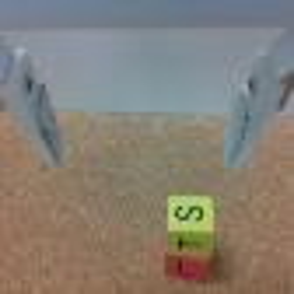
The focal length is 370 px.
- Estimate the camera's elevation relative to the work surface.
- 11.9 in
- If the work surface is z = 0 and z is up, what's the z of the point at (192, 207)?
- 2.7 in
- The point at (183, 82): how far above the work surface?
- 0.7 in
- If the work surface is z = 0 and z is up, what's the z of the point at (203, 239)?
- 2.3 in
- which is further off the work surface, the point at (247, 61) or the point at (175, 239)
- the point at (175, 239)
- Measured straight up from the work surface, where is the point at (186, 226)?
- 2.6 in
